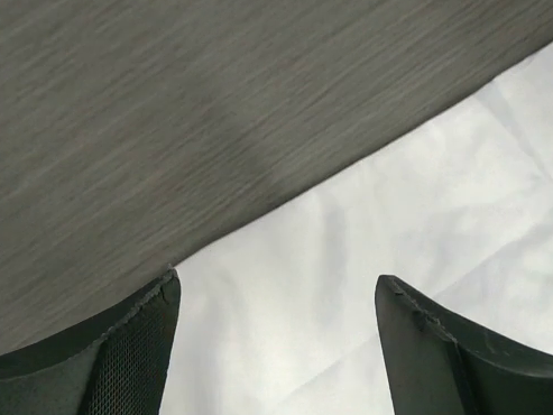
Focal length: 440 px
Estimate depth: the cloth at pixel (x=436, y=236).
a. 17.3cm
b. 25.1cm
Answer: b
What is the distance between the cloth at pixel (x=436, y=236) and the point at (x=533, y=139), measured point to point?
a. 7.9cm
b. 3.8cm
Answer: a
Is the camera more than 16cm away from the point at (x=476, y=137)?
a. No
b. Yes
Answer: b
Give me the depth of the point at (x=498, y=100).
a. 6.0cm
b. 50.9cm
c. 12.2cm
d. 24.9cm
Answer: d
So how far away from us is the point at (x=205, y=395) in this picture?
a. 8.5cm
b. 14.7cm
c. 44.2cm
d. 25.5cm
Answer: d
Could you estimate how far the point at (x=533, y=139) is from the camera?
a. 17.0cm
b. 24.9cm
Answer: b
